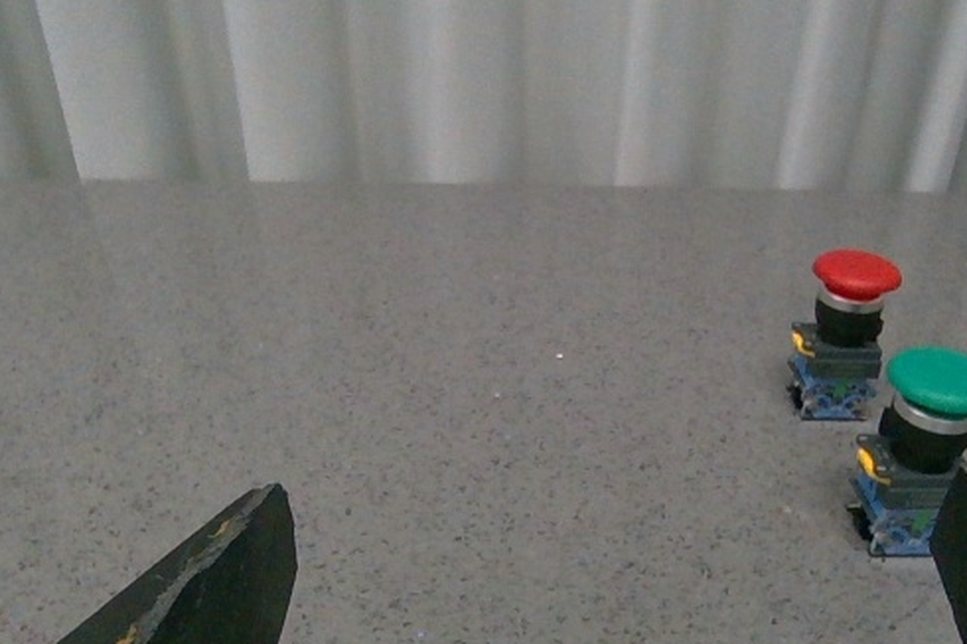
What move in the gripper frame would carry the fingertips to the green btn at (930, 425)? 13.1 cm right, then 9.4 cm down, then 14.4 cm forward.
